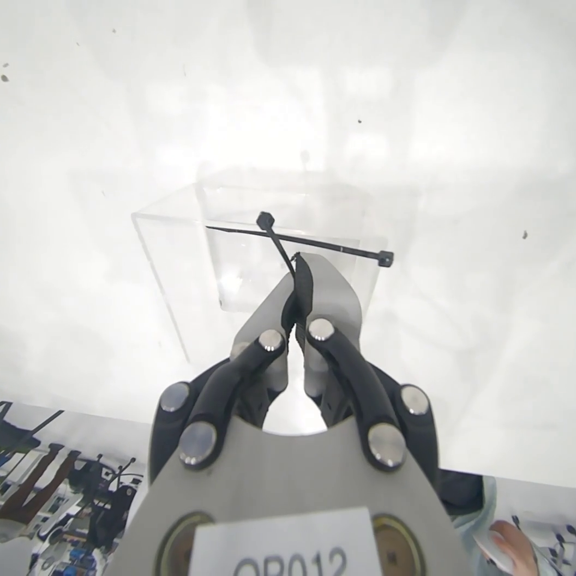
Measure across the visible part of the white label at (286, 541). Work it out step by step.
Real span: about 3.3 cm
Opposite edges: (194, 541), (375, 541)
Apparent span = 375 - 194 = 181 px
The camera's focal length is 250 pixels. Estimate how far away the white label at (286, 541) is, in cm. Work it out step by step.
Depth = focal length * real span / apparent span = 250 * 3.3 / 181 = 4.6 cm
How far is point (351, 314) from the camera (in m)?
0.094
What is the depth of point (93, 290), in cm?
18.4
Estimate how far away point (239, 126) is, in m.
0.105
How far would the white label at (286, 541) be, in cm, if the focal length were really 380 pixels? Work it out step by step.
Depth = focal length * real span / apparent span = 380 * 3.3 / 181 = 6.9 cm
